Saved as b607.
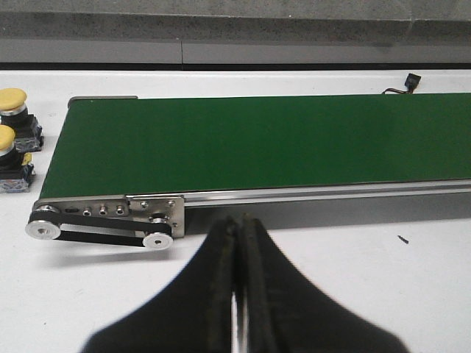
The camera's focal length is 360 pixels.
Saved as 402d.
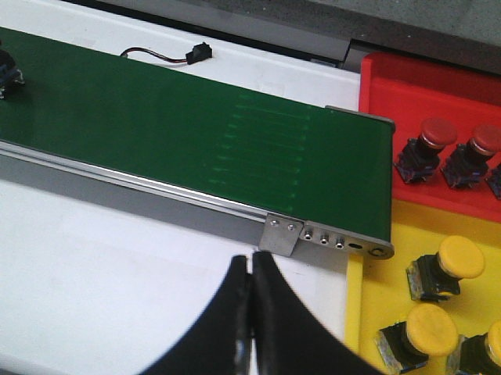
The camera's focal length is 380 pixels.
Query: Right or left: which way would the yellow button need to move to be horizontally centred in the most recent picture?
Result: left
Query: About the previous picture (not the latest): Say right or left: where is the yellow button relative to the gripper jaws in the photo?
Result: left
